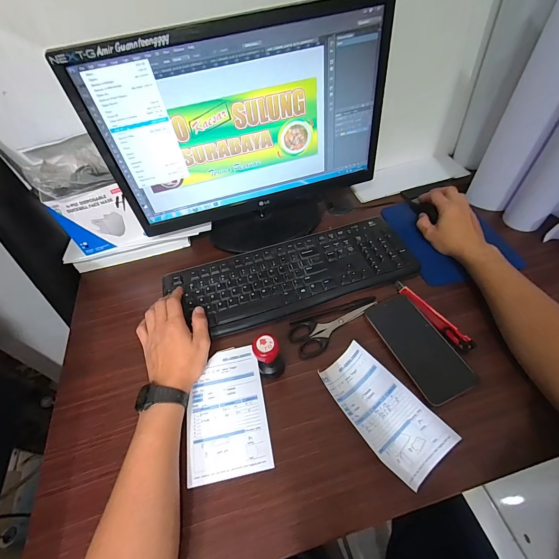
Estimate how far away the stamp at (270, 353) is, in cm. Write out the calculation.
Opposite edges: (261, 334), (275, 377)
Physical span across the view ≈ 6.2 cm
Apparent span = sqrt((275 - 261)^2 + (377 - 334)^2) = 45 px
Focal length ≈ 300 px
Depth = focal length * physical span / apparent span = 300 * 6.2 / 45 = 41.3 cm
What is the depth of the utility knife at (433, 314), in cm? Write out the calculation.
Opposite edges: (394, 284), (473, 348)
Physical span across the view ≈ 15.5 cm
Apparent span = sqrt((473 - 394)^2 + (348 - 284)^2) = 102 px
Depth = focal length * physical span / apparent span = 300 * 15.5 / 102 = 45.6 cm
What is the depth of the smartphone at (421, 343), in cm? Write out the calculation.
Opposite edges: (386, 300), (456, 397)
Physical span across the view ≈ 17.5 cm
Apparent span = sqrt((456 - 386)^2 + (397 - 300)^2) = 120 px
Depth = focal length * physical span / apparent span = 300 * 17.5 / 120 = 43.8 cm
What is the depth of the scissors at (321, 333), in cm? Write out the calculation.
Opposite edges: (288, 333), (377, 302)
Physical span across the view ≈ 14.8 cm
Apparent span = sqrt((377 - 288)^2 + (333 - 302)^2) = 94 px
Depth = focal length * physical span / apparent span = 300 * 14.8 / 94 = 47.2 cm
